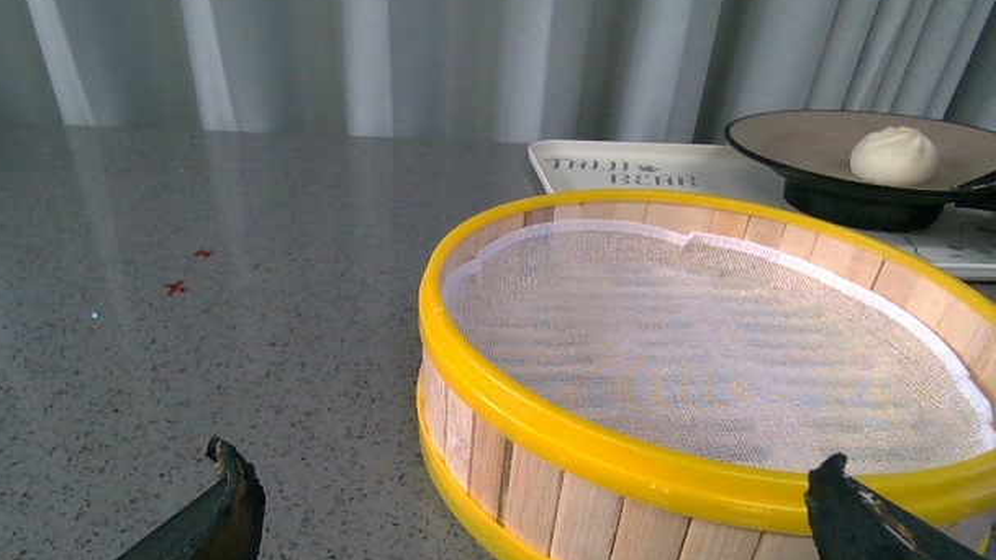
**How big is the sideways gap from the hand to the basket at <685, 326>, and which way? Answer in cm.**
right by 9.1 centimetres

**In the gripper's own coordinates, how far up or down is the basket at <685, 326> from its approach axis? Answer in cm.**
down by 7.2 centimetres

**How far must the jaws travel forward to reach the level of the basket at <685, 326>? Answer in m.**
0.190 metres

